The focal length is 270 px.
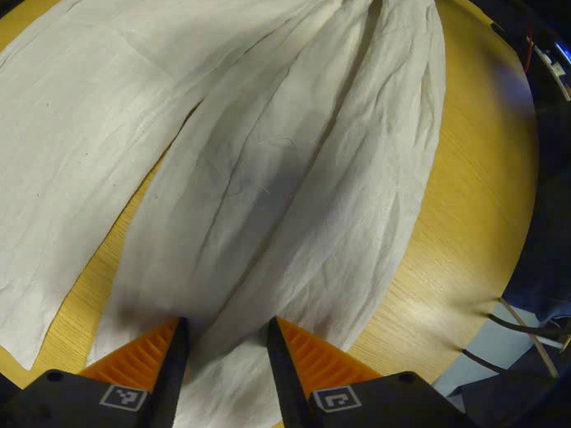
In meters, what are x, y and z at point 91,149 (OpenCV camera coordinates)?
(-0.106, -0.043, 0.114)

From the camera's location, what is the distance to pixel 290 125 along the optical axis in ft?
0.433

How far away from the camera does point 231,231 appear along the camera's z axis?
125 millimetres

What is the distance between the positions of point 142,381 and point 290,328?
0.229 ft

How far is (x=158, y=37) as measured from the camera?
12.1 cm

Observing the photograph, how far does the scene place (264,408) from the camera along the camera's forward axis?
4.67 inches

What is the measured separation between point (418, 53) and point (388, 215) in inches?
5.60

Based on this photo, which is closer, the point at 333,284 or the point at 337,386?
the point at 337,386

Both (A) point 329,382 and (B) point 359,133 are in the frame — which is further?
(B) point 359,133

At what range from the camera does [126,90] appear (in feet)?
0.391

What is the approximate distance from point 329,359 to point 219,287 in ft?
0.213

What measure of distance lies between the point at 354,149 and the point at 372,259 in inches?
2.54

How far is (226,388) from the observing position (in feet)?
0.395

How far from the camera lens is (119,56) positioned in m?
0.116

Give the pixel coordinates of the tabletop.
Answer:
(478, 188)

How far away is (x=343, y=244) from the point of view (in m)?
0.128

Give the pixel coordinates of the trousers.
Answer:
[197,122]

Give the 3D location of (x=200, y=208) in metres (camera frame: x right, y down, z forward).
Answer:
(-0.041, -0.003, 0.124)
